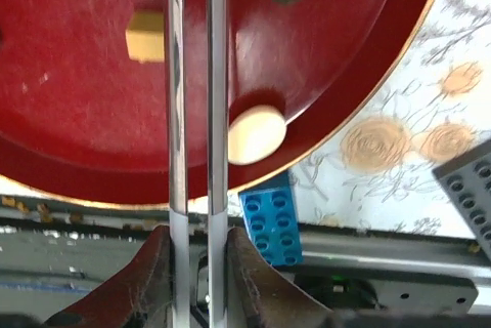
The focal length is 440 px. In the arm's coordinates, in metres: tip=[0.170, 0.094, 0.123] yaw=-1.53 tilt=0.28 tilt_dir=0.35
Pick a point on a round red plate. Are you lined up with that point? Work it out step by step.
Round red plate: pixel (52, 118)
Spot straight below the gripper: (220, 90)
Gap right in the image ≈ -0.100 m
Gap up in the image ≈ -0.019 m
Image right, in the arm's axes = (cos(yaw), sin(yaw)) = (cos(-1.53), sin(-1.53)) = (0.041, -0.999)
Image up, in the arm's axes = (-sin(yaw), cos(yaw)) = (0.999, 0.041)
Move = gap right × image right + gap up × image up = -0.100 × (0.041, -0.999) + (-0.019) × (0.999, 0.041) = (-0.023, 0.099) m
Target = tip + move = (0.170, 0.094) + (-0.023, 0.099) = (0.147, 0.193) m
Length of the move = √((-0.023)² + 0.099²) = 0.102 m
Lined up (within 0.02 m)? 0.102 ≥ 0.02, so no
